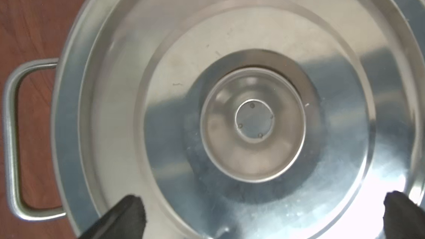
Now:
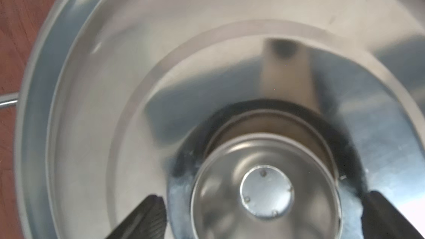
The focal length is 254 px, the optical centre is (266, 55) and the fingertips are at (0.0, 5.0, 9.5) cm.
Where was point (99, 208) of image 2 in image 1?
[126, 135]
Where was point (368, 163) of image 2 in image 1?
[325, 94]
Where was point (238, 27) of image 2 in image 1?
[237, 2]
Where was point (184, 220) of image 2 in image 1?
[195, 140]
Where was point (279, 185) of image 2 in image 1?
[263, 114]
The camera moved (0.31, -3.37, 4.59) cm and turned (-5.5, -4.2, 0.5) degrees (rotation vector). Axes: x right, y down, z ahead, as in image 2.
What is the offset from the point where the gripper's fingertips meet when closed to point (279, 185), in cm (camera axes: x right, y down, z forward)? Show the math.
In image 1: (263, 114)
Lens distortion: small
Without the rotation = (263, 114) rotated by (5.5, 4.2, -0.5) degrees = (282, 89)
Shift in y = 89 − 185 = -96 px
Pixels from centre = 89 − 55 = 34 px
Depth = (focal length × move down − pixels from centre × move ahead) / shift = (254 × (-3.37) − 34 × 4.59) / (-96) = (-855.98 − 156.06) / (-96) = -1012.04 / (-96) = 10.5 cm
Right of the camera ≈ 0.5 cm
Down from the camera ≈ 5.0 cm
From the fingertips = (right, down, depth) − fingertips = (0.5, 5.0, 10.5) − (0.0, 5.0, 9.5) = (0.5, 0.0, 1.0) cm
Would closing now pinch that exact spot? maybe
